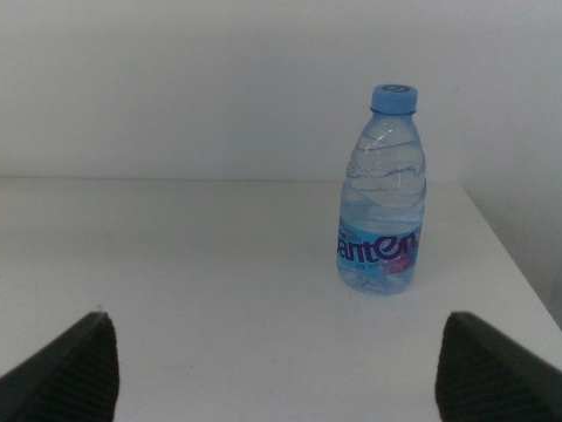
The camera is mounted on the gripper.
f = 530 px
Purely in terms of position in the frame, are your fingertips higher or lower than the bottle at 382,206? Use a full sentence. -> In the frame, the fingertips appear lower than the bottle at 382,206.
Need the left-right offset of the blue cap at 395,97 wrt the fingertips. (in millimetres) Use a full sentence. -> Measured sideways from the fingers, the position of the blue cap at 395,97 is 95 millimetres right.
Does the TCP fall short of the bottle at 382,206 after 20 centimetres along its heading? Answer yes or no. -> Yes.
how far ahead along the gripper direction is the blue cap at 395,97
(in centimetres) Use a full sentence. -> In the gripper's forward direction, the gap from the tips to the blue cap at 395,97 measures 28.3 centimetres.
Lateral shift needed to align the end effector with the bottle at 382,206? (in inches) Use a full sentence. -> The left-right offset of the bottle at 382,206 with respect to the end effector is 3.7 inches right.
